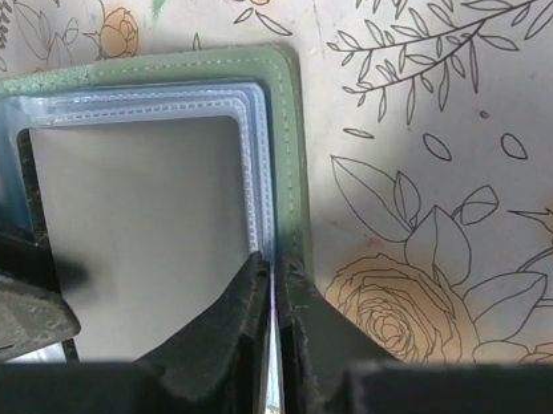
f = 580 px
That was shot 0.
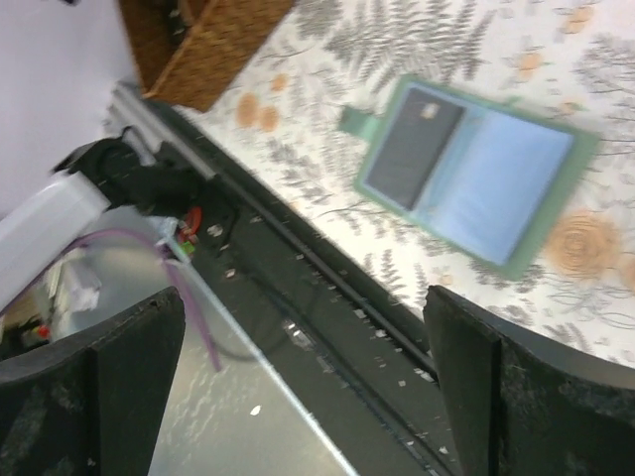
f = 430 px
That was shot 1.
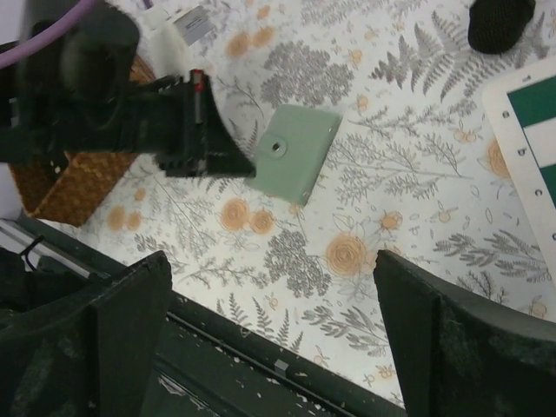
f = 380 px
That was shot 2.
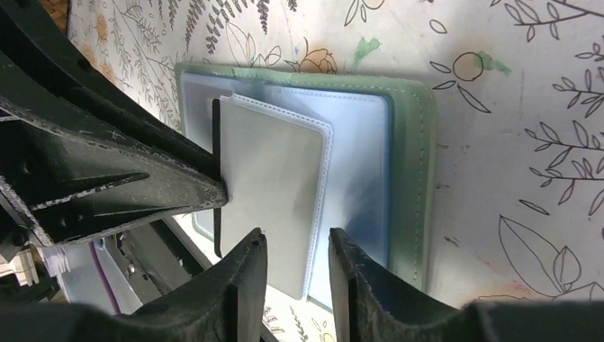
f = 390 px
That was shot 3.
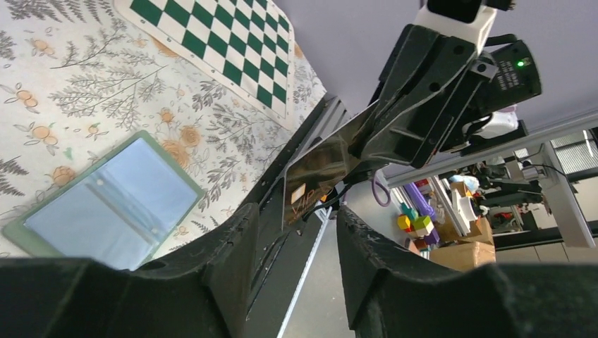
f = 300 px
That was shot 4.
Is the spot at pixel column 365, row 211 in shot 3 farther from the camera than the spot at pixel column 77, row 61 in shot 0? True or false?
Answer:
false
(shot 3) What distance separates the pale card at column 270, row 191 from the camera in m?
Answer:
0.167 meters
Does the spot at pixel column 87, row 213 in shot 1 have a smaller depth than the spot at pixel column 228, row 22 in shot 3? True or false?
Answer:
false
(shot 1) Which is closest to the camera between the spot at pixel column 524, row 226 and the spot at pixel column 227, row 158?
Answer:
the spot at pixel column 524, row 226
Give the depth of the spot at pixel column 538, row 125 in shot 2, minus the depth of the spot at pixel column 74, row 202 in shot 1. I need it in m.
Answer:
-0.111 meters
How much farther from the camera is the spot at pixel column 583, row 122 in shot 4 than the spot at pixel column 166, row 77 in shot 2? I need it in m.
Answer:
0.236 meters
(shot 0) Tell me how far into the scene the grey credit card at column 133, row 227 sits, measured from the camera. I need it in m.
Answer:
0.168 meters
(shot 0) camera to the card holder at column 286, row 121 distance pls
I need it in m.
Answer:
0.139 meters
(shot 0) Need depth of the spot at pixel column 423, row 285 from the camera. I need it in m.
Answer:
0.131 meters
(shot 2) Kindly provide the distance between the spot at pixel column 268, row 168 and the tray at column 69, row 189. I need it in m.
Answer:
0.300 meters
